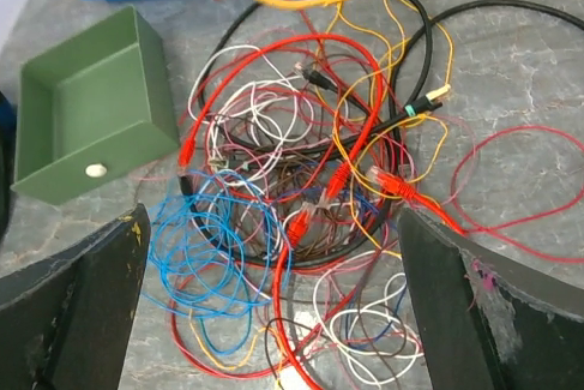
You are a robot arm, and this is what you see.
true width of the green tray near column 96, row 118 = 19.8 cm
